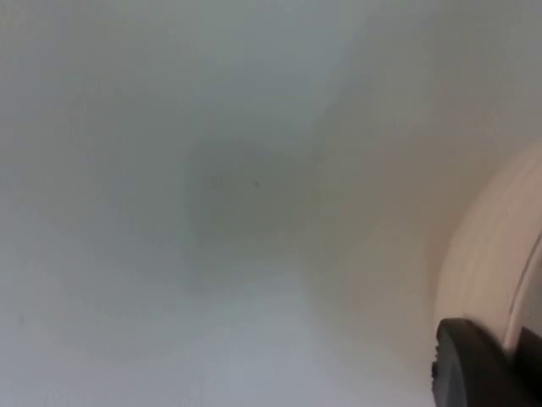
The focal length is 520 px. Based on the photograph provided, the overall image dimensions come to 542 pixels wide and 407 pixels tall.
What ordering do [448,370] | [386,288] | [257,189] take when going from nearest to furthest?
[448,370], [257,189], [386,288]

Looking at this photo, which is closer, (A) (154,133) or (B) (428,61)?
(A) (154,133)

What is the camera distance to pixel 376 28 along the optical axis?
0.16 m

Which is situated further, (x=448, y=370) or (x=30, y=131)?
(x=30, y=131)

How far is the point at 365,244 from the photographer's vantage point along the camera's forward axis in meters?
0.17

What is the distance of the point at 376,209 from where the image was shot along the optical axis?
166 mm

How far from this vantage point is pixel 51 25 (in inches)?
5.04

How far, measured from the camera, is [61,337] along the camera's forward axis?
142 mm

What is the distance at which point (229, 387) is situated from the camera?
16.1 cm

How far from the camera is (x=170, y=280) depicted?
0.15m

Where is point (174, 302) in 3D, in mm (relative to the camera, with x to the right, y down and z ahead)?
(-29, 26, 150)

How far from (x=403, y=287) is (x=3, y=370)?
0.12m

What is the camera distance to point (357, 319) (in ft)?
0.56

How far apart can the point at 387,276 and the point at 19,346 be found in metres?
0.11

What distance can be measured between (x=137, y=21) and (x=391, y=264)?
0.11 meters

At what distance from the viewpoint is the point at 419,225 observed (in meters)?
0.17

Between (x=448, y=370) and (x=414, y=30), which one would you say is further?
(x=414, y=30)

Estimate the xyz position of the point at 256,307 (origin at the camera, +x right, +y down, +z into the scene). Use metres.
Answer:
(-0.006, 0.029, 0.159)

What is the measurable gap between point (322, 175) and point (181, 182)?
43 mm

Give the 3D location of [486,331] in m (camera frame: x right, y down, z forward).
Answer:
(0.045, 0.025, 0.110)

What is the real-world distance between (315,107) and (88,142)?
0.211 feet

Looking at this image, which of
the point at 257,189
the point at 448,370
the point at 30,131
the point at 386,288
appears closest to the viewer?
the point at 448,370
